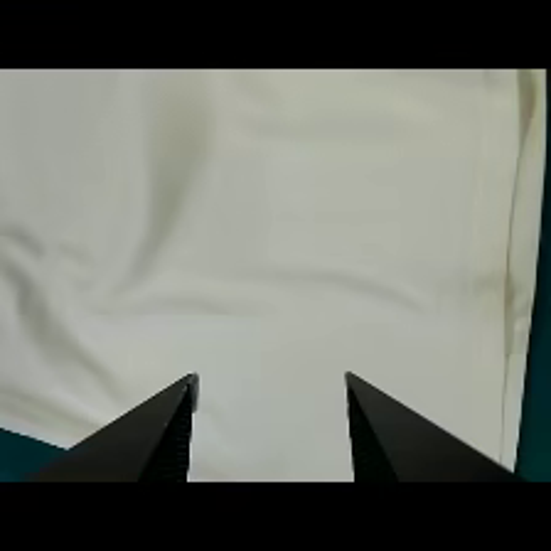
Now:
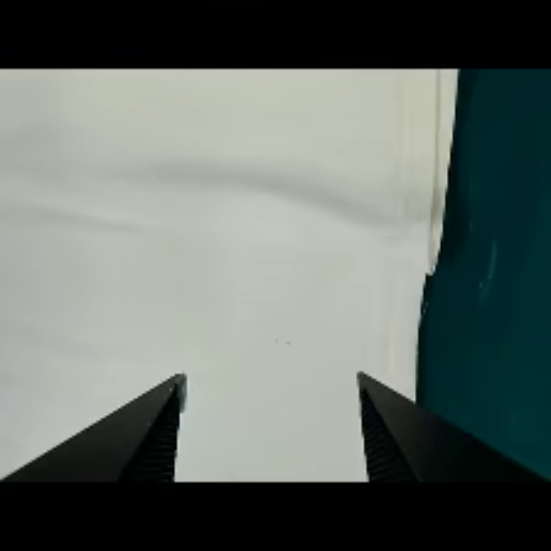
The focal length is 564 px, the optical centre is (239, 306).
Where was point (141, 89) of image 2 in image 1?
out of view
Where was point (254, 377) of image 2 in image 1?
[323, 348]
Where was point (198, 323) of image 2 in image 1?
[263, 282]
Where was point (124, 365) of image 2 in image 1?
[174, 320]
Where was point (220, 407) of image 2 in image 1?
[279, 376]
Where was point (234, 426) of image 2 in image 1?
[293, 399]
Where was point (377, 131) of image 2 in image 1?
out of view
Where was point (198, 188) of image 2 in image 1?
[280, 123]
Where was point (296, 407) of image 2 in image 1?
hidden
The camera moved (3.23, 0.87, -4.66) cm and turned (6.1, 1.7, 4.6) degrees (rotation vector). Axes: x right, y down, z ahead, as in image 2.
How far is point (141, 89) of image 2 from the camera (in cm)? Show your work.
Same point in image 1: out of view, so can't triangulate
Depth by eye ≈ 35.4 cm
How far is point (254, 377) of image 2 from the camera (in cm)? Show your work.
Same point in image 1: (323, 348)
Lens distortion: small
Without the rotation = (323, 348) rotated by (-6.1, -1.7, -4.6) degrees = (312, 402)
Parallax in x = 312 - 254 = 58 px
Pixels from centre = 312 - 239 = 73 px
Depth = (focal length * move right - pixels from centre * move ahead) / parallax = (564 * 3.23 - 73 * (-4.66)) / 58 = (1821.72 - (-340.18)) / 58 = 2161.9 / 58 = 37.3 cm
